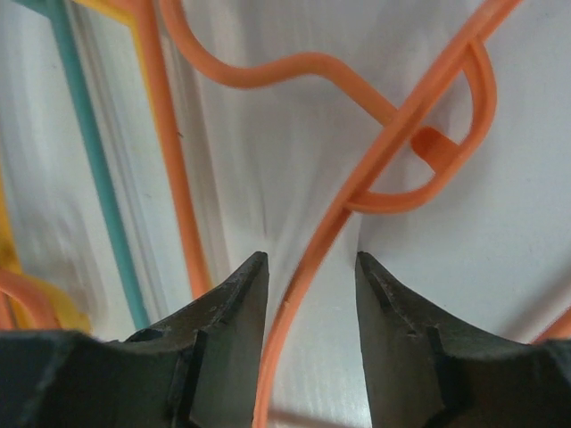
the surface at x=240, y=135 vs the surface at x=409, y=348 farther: The surface at x=240, y=135
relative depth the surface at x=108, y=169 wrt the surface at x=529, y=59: 59 mm
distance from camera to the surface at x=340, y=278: 155 mm
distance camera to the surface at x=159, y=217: 173 mm
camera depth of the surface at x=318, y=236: 142 mm
